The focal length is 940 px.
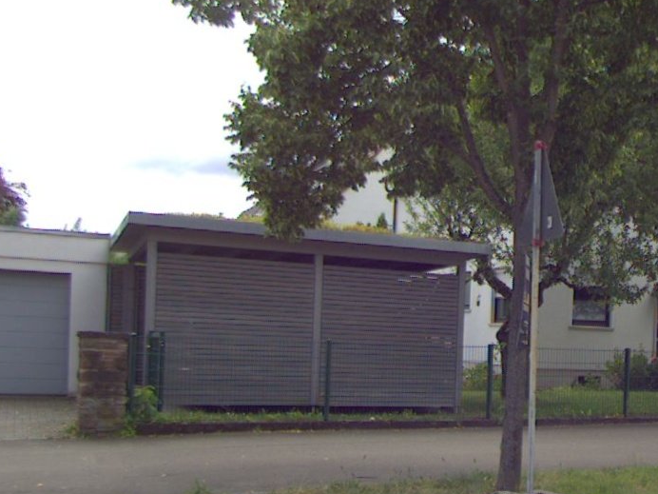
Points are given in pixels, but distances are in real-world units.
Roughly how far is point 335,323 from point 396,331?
1.01m

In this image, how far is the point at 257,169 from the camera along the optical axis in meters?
9.31

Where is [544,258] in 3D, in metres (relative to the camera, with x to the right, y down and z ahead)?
(3.63, 0.16, 15.56)

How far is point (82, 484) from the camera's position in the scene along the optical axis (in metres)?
8.96

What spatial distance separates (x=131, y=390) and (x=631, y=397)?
855 centimetres

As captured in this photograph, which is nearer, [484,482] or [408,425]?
[484,482]

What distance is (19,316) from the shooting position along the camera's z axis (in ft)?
55.6

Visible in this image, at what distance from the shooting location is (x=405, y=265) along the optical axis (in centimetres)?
1503

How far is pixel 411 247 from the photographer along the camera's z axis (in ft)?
49.5

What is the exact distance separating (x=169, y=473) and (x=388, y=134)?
3.81 meters

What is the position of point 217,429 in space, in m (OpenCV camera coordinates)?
(-1.36, 2.19, 11.98)

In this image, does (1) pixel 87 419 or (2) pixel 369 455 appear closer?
(2) pixel 369 455

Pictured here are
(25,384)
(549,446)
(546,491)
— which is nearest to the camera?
(546,491)

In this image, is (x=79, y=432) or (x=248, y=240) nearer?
(x=79, y=432)

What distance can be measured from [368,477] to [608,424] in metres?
5.79

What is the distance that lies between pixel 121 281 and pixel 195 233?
11.2 ft

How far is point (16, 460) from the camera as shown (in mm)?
10033

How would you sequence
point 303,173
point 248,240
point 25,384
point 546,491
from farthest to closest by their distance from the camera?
point 25,384
point 248,240
point 303,173
point 546,491

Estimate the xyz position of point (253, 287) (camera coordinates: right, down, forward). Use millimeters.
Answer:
(-1076, 598, 14330)

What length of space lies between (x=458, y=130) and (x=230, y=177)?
221 centimetres

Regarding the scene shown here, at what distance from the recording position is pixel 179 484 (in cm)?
872

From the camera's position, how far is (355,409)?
13569mm

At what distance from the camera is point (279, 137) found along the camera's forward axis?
9578mm
